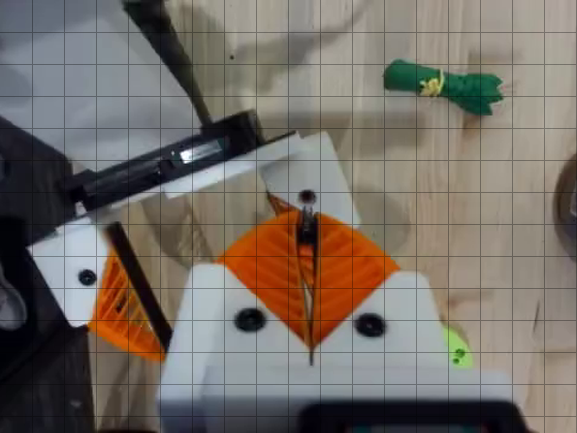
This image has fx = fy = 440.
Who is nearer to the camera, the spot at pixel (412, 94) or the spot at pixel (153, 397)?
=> the spot at pixel (412, 94)
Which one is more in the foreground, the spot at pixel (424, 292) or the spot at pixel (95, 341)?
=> the spot at pixel (424, 292)
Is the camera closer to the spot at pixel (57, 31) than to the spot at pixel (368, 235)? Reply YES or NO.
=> YES
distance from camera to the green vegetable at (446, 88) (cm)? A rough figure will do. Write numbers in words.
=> thirty-seven centimetres
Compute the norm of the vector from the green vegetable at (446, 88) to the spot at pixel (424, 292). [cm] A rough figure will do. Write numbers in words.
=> twenty-eight centimetres
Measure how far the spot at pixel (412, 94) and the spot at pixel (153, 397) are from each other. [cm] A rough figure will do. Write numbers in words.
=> forty-one centimetres
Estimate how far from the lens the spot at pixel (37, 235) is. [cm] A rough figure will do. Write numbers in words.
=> one hundred twenty-eight centimetres
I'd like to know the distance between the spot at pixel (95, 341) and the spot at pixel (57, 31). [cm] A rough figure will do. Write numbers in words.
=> thirty-nine centimetres
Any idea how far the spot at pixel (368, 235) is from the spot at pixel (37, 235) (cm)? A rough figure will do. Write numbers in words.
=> one hundred seventeen centimetres
